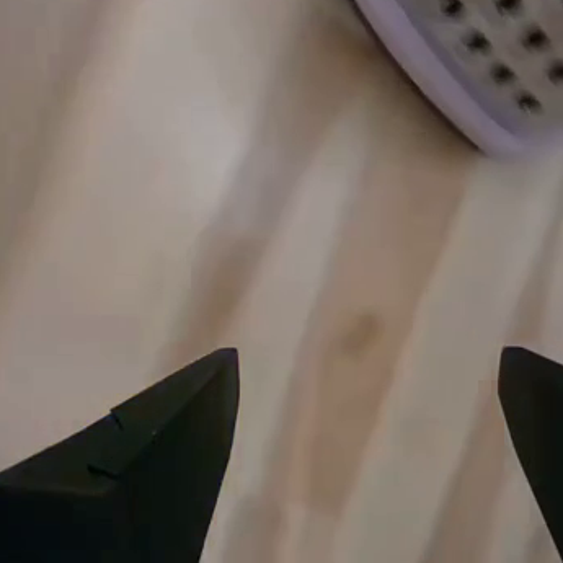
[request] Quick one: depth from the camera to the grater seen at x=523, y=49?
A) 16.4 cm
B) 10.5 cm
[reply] A) 16.4 cm
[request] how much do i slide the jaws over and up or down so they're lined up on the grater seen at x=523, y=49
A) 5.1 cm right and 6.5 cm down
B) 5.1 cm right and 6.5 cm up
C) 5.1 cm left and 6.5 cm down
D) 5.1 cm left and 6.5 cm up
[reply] B) 5.1 cm right and 6.5 cm up
